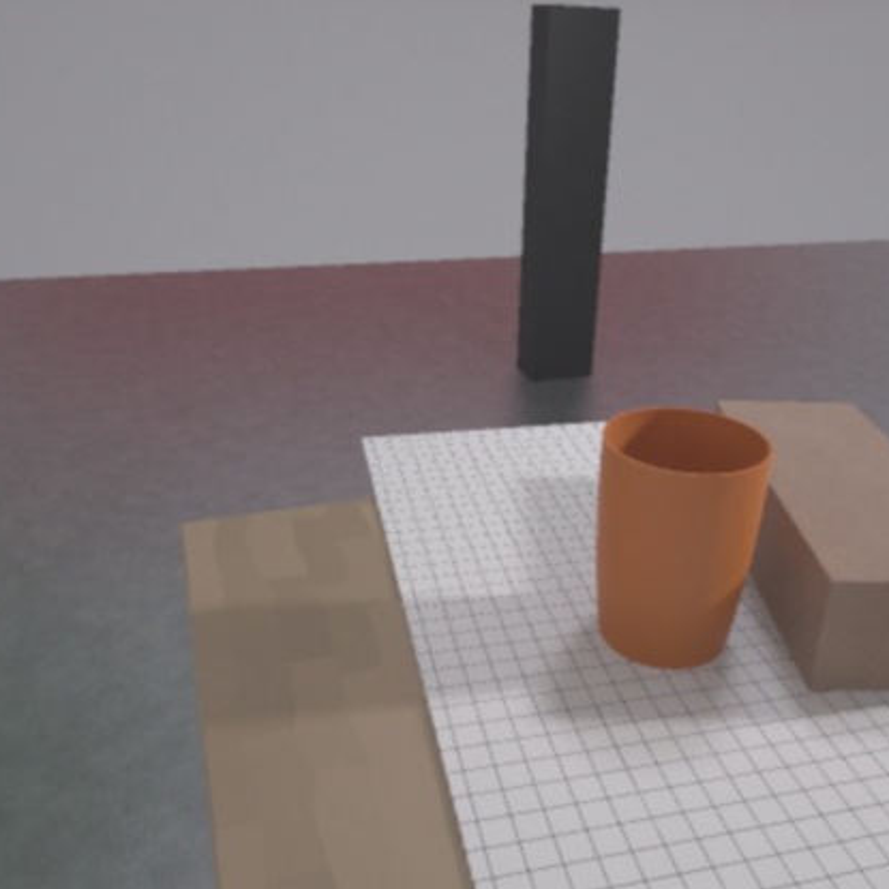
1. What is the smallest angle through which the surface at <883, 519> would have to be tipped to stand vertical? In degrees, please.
90
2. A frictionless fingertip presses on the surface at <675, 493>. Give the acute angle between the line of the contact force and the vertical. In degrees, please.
90
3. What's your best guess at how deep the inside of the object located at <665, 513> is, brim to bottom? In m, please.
0.12
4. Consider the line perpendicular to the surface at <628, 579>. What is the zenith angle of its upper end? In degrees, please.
86
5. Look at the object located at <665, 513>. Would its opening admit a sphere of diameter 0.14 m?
No
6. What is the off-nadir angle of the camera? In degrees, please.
66
